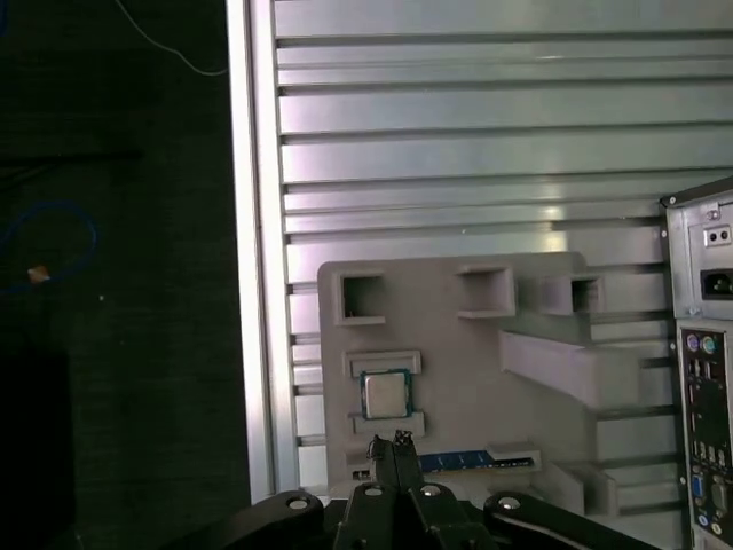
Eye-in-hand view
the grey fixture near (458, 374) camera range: 36 centimetres
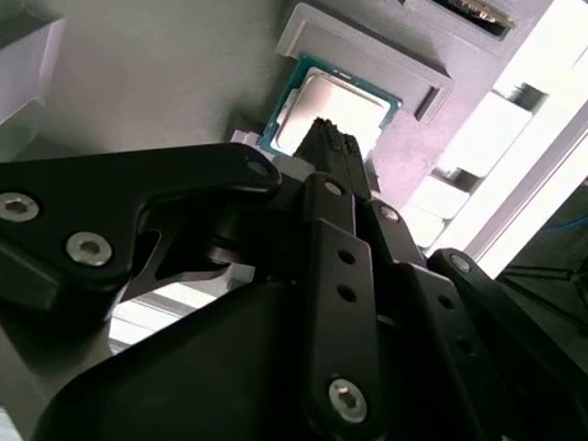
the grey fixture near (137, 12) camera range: 16 centimetres
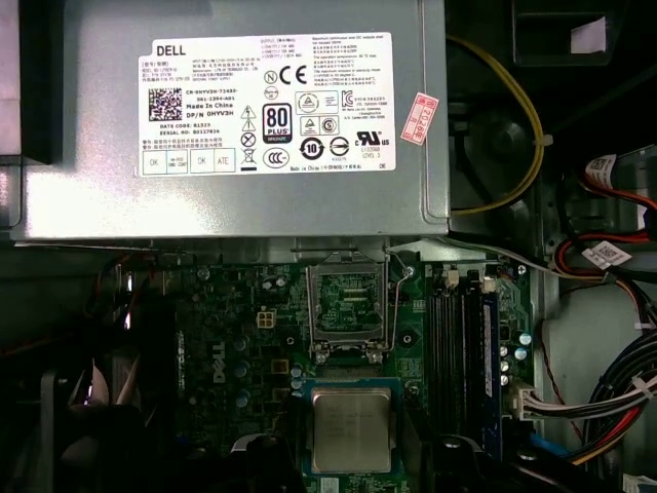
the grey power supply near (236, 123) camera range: 12 centimetres
